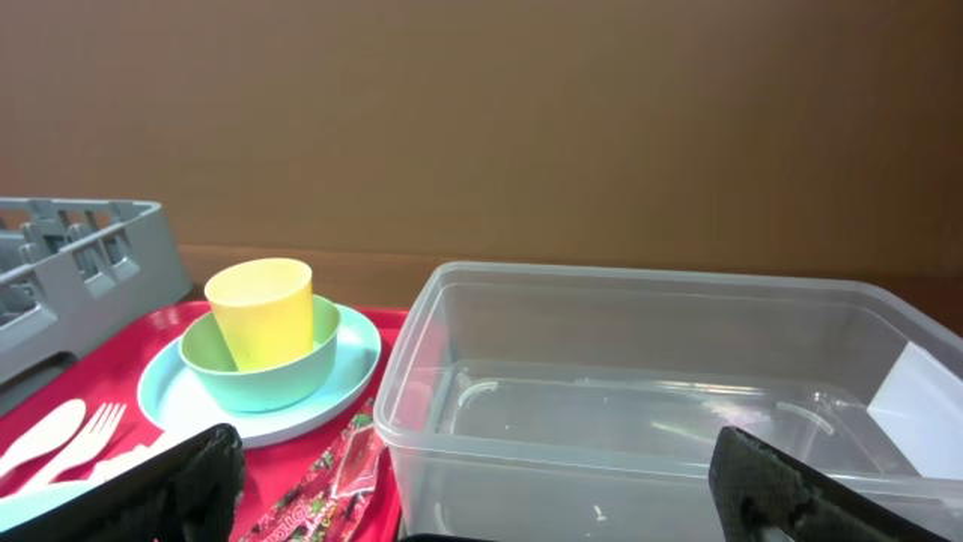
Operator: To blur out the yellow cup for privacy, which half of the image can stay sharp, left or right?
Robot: right
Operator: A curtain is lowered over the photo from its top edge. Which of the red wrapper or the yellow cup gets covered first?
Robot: the yellow cup
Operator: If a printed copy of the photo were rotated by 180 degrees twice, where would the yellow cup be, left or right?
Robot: left
